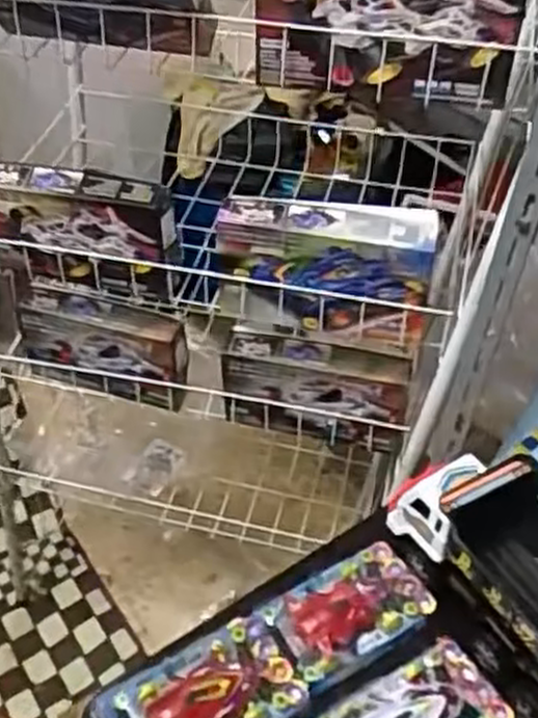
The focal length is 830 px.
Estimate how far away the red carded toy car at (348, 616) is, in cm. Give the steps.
Edges: (290, 653), (415, 572)
Physical size ≈ 15.7 cm
Size in pixels = √((415 − 290)² + (653 − 572)²) = 149 px
Depth = focal length × physical size / size in pixels = 830 × 15.7 / 149 = 87.5 cm
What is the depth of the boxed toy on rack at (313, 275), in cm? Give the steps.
Edges: (214, 242), (431, 277)
Physical size ≈ 24.5 cm
Size in pixels = √((431 − 214)² + (277 − 242)²) = 220 px
Depth = focal length × physical size / size in pixels = 830 × 24.5 / 220 = 92.4 cm
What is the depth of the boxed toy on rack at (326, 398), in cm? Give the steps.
Edges: (221, 369), (406, 411)
Physical size ≈ 24.4 cm
Size in pixels = √((406 − 221)² + (411 − 369)²) = 190 px
Depth = focal length × physical size / size in pixels = 830 × 24.4 / 190 = 106.6 cm
